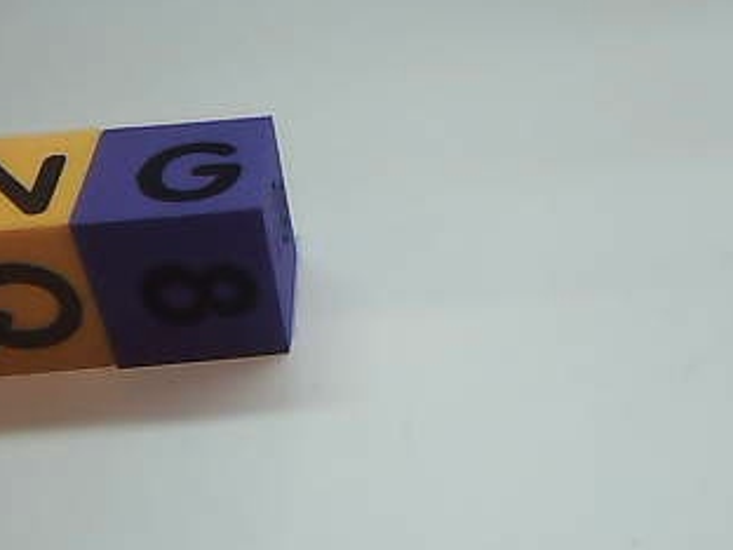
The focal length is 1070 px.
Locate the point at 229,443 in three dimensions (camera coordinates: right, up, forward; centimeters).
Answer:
(-3.8, -4.7, 29.7)

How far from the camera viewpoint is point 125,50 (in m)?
0.513

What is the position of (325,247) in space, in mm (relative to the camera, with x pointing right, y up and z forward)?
(-14, 9, 369)

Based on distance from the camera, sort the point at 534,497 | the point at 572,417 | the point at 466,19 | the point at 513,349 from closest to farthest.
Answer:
the point at 534,497 → the point at 572,417 → the point at 513,349 → the point at 466,19

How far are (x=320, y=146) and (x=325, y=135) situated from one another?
0.033 feet

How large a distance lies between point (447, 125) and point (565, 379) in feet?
0.511

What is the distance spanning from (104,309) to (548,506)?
141mm

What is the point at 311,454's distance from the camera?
290mm

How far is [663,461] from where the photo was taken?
0.275 metres

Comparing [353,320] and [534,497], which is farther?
[353,320]

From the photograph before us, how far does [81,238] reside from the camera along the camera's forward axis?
301 millimetres

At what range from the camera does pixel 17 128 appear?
18.15 inches

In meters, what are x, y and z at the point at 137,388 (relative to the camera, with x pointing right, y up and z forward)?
(-0.068, -0.034, 0.319)

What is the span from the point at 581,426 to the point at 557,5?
28.3 centimetres

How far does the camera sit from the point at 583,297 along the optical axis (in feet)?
1.092

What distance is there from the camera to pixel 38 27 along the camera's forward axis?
546 mm

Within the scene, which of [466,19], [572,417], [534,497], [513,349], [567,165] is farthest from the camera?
[466,19]

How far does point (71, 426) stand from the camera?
1.016ft

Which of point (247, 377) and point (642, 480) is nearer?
point (642, 480)

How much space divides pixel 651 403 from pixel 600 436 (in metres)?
0.020

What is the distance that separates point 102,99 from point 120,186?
176 mm

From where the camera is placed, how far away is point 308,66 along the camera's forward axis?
484 millimetres

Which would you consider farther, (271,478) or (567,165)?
(567,165)
